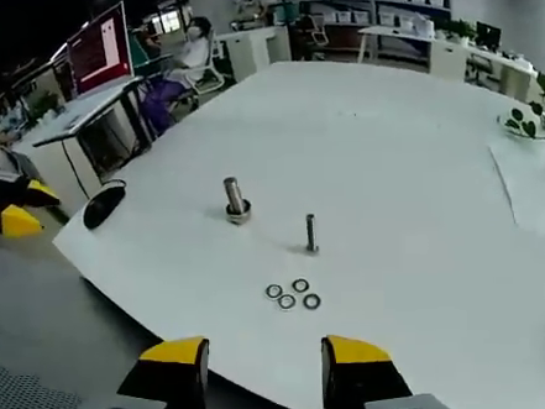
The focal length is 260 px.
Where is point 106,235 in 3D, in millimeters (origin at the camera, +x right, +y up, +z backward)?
(-297, -51, -402)

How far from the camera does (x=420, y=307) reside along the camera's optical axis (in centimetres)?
23.6

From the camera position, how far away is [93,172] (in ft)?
5.822

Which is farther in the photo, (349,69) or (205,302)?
(349,69)

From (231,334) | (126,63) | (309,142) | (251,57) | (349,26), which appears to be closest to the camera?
(231,334)

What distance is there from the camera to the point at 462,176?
0.378 meters

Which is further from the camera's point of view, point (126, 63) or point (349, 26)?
point (349, 26)

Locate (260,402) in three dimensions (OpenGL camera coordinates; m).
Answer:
(-0.009, -0.187, -0.197)

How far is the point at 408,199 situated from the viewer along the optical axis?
355 mm

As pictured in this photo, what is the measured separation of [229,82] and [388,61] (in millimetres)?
2875

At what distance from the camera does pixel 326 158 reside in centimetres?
45.7

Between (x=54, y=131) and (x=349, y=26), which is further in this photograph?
(x=349, y=26)

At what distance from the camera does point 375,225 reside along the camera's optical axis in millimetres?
330

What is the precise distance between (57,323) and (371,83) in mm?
1019

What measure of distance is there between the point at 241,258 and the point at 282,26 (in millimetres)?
4401

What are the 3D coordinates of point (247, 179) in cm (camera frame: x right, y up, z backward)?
(-4.2, 4.3, -44.5)

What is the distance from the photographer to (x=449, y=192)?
35.4cm

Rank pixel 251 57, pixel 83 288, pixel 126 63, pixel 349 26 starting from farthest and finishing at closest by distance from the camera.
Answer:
1. pixel 349 26
2. pixel 251 57
3. pixel 126 63
4. pixel 83 288

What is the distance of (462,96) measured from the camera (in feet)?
2.188

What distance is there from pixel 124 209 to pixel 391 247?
1.509 feet

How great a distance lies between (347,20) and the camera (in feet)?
13.564

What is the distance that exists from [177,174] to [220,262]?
0.256 meters

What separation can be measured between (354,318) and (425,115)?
22.10 inches
